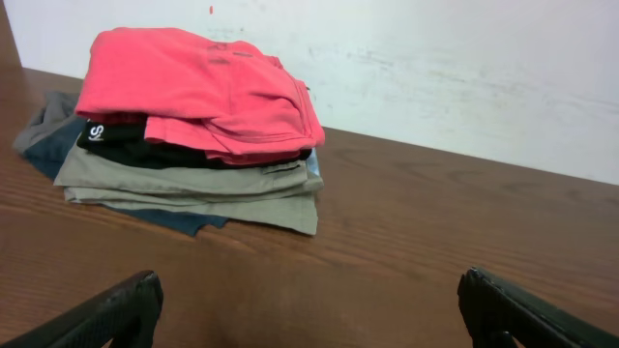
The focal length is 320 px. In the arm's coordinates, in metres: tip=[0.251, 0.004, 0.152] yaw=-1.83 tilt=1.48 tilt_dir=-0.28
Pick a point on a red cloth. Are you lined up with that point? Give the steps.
Red cloth: at (220, 98)
Where the gripper would land if lowered vertically: below the image
Offset right in the image ≈ -0.083 m
Offset up in the image ≈ 0.232 m
Image right, in the arm's axes = (cos(yaw), sin(yaw)) = (cos(-1.83), sin(-1.83)) = (-0.256, -0.967)
Image up, in the arm's axes = (-sin(yaw), cos(yaw)) = (0.967, -0.256)
Move = offset right × image right + offset up × image up = -0.083 × (-0.256, -0.967) + 0.232 × (0.967, -0.256) = (0.246, 0.021) m
Target = tip + move = (0.251, 0.004) + (0.246, 0.021) = (0.497, 0.025) m
Length of the move = √(0.246² + 0.021²) = 0.247 m
Lined up (within 0.02 m)? 0.247 ≥ 0.02, so no
